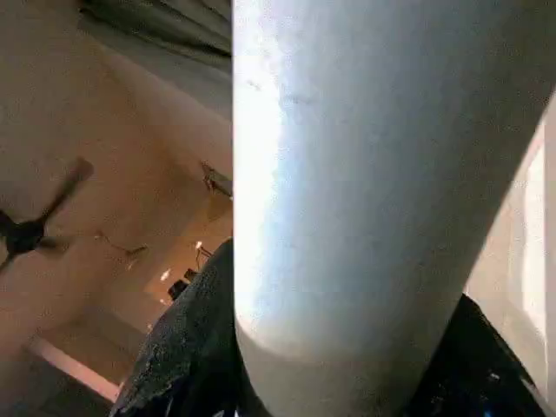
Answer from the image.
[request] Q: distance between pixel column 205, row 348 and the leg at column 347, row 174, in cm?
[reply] Just about 4.0 cm.
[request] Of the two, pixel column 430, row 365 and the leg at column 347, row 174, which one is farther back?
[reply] Pixel column 430, row 365 is farther.
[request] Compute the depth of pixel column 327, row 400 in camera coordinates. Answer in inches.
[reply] Close to 2.5 in.
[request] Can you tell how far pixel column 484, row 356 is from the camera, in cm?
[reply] It's about 6.0 cm away.
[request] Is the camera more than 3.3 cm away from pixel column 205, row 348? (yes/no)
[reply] Yes
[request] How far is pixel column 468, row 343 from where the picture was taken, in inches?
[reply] Its depth is about 2.5 in.
